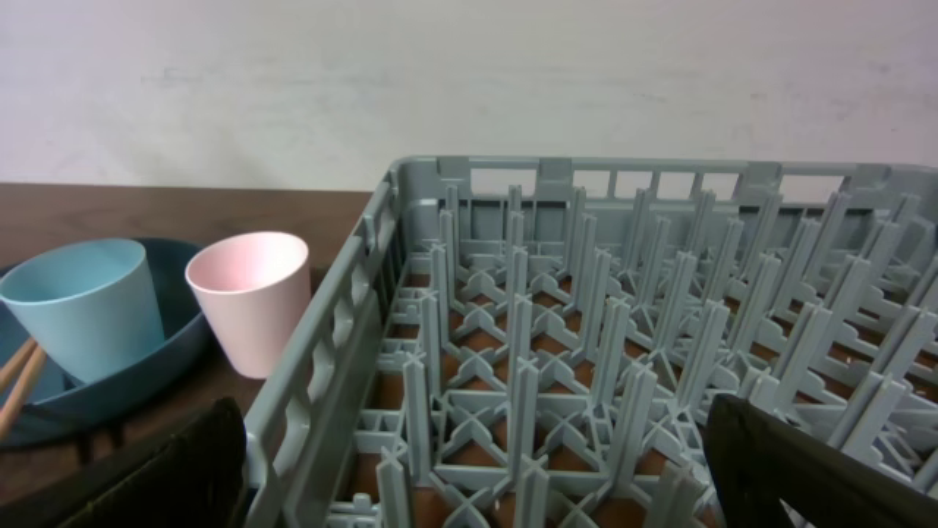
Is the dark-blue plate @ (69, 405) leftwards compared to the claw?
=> yes
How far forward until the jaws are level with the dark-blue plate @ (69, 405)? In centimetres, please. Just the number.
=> 13.2
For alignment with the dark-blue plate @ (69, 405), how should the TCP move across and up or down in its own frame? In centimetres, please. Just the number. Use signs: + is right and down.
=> [-22.1, 11.1]
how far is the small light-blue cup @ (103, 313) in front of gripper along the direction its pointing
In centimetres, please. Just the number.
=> 17.0
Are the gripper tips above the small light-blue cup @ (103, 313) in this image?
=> no
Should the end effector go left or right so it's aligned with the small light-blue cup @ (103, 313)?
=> left
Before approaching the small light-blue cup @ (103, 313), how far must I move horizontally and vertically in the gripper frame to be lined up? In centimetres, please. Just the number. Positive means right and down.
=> [-21.7, 7.4]
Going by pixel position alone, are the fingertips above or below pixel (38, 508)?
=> above
